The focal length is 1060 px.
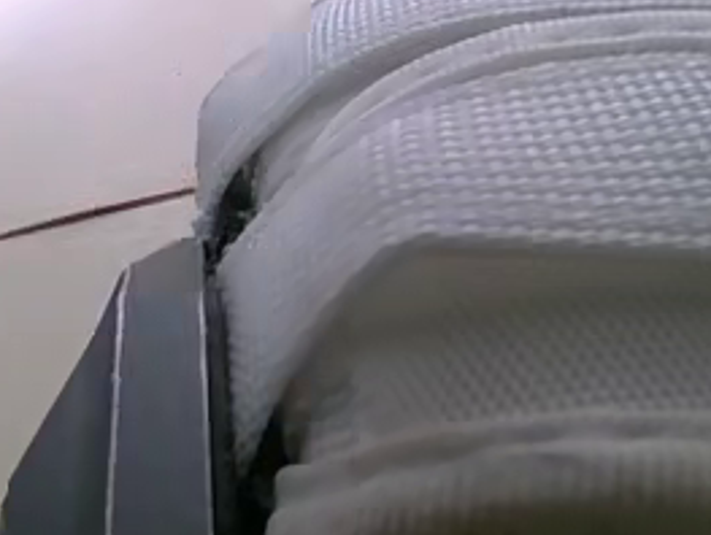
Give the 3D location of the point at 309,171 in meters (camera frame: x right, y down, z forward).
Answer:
(-0.003, -0.007, 0.075)

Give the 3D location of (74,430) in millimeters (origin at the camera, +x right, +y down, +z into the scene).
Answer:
(-18, 10, 66)

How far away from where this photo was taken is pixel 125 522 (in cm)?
6.0

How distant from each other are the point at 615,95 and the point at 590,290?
0.013 m

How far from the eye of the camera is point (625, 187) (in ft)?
0.202

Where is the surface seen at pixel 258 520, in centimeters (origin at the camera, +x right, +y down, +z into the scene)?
(-0.6, 1.5, 6.4)

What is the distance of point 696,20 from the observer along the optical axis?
7.4 cm

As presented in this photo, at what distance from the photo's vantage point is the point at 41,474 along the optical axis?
0.211 feet

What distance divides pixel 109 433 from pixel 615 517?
1.16 inches

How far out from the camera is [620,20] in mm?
74

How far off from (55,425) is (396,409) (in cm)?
2.2

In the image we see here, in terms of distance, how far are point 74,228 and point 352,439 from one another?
0.200 meters

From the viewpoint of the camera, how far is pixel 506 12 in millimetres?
79

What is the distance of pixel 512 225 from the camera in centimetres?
6.0

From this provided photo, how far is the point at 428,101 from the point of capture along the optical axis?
2.80 inches

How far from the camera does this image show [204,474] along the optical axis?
6.2cm
